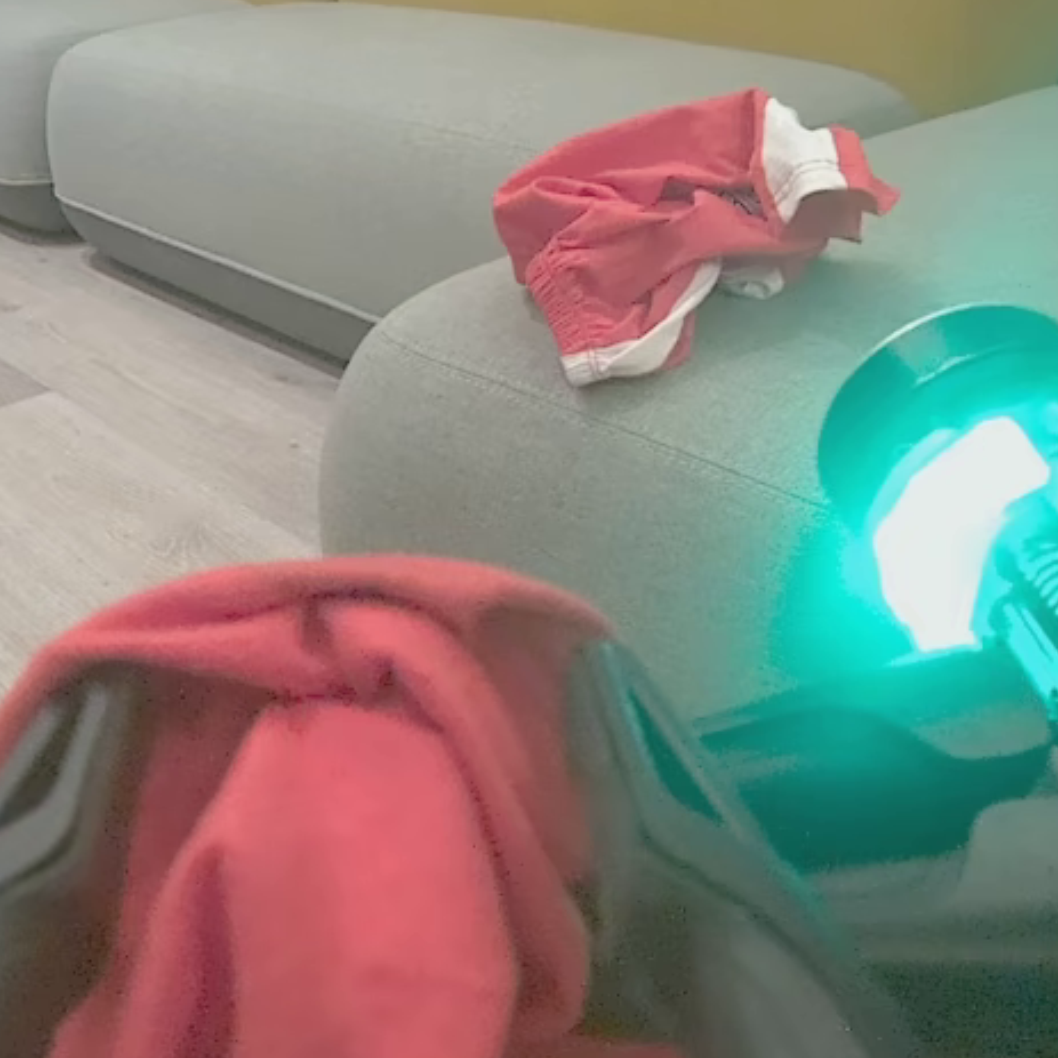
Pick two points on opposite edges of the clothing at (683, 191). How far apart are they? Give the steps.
Actual size ≈ 11.0 cm
Edge pixels: (645, 115), (733, 291)
Size in the image = √((733 − 645)² + (291 − 115)²) = 197 px
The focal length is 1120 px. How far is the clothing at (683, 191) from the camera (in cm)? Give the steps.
Depth = focal length × actual size / size in the image = 1120 × 11.0 / 197 = 62.5 cm
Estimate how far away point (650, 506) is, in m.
0.56
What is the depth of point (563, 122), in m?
1.11
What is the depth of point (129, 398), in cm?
145.6
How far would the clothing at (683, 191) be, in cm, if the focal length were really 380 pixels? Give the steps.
Depth = focal length × actual size / size in the image = 380 × 11.0 / 197 = 21.2 cm
